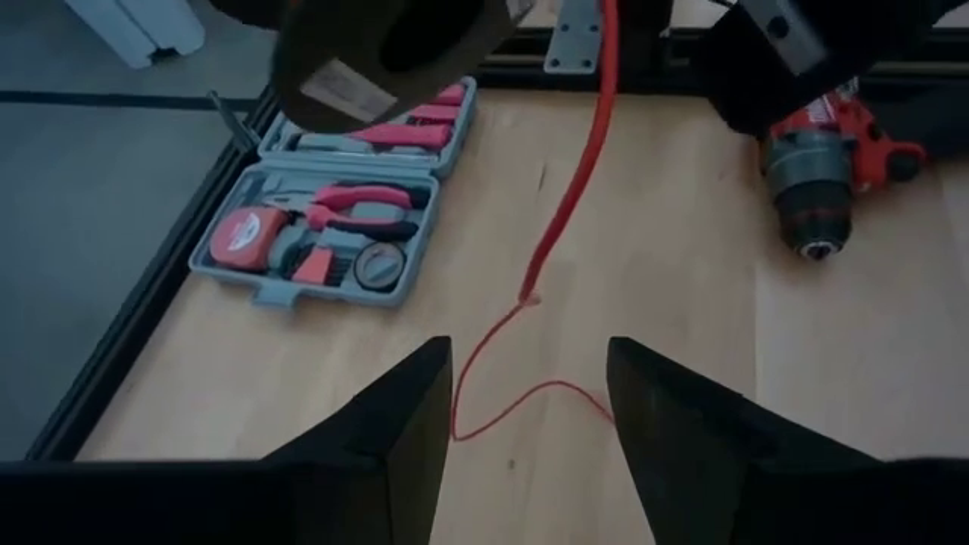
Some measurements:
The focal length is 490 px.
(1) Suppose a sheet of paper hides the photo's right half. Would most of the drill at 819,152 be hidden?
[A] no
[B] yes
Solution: [B]
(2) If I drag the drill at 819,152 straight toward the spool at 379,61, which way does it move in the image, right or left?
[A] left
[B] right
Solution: [A]
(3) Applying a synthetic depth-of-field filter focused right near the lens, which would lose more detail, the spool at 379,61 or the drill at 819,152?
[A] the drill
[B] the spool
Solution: [A]
